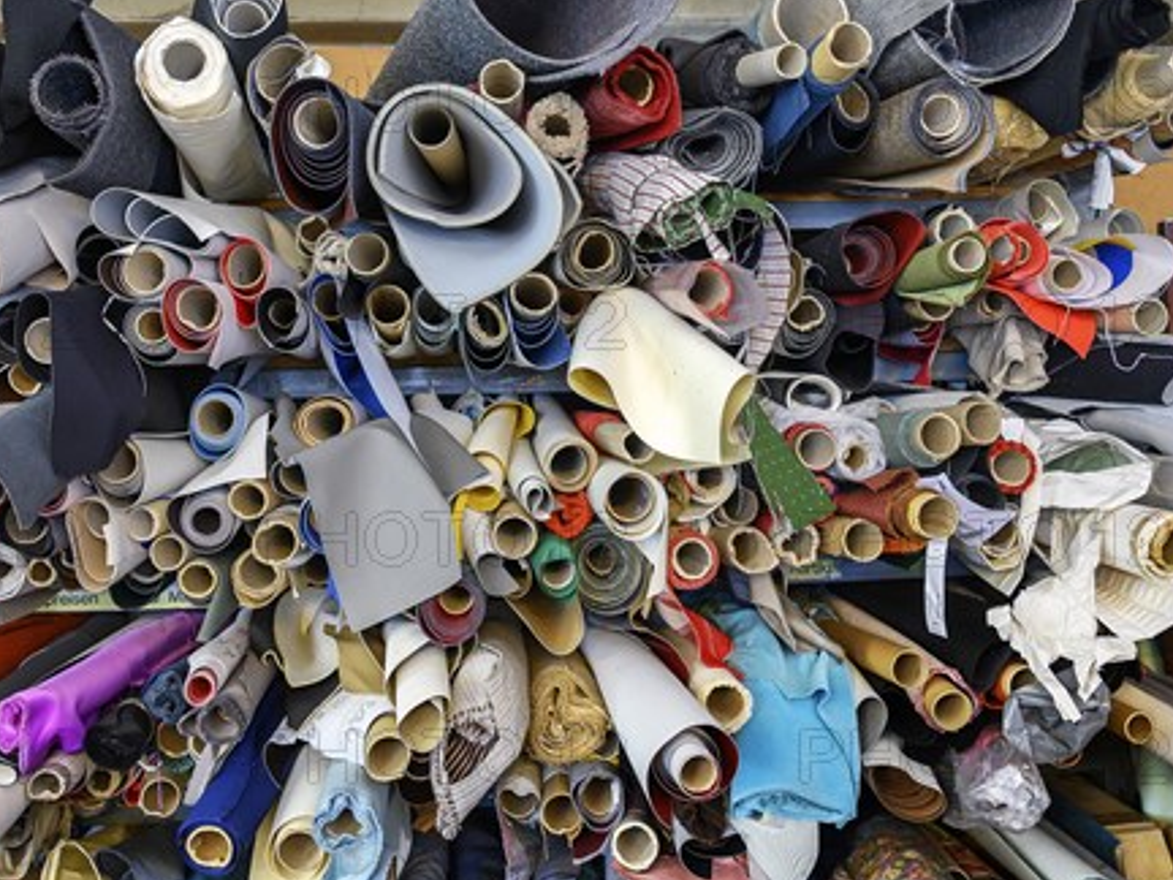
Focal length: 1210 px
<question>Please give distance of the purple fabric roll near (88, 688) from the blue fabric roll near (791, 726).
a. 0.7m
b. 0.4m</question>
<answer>a</answer>
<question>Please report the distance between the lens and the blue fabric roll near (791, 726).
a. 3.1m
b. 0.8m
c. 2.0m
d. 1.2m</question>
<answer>d</answer>
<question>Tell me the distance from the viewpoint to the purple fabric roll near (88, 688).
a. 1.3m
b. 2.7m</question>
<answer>a</answer>
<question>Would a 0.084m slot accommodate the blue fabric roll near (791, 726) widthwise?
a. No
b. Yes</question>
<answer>a</answer>
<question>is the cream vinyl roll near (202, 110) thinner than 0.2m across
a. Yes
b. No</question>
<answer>a</answer>
